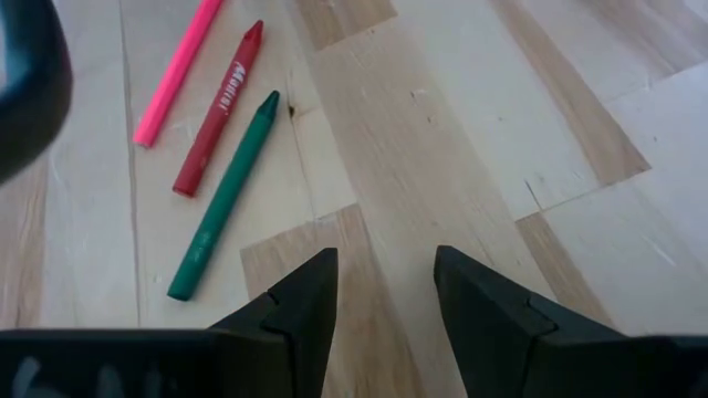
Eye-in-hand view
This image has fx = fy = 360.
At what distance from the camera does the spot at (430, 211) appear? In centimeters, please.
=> Approximately 11.8 centimeters.
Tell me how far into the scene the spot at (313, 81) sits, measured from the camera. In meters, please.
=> Maybe 0.150 meters.
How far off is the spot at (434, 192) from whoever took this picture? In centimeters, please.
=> 12.0 centimeters or so.
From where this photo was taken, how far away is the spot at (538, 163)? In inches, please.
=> Estimated at 4.6 inches.
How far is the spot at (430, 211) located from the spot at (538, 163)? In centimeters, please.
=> They're about 3.8 centimeters apart.
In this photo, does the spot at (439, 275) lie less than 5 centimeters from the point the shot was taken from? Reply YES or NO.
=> NO.
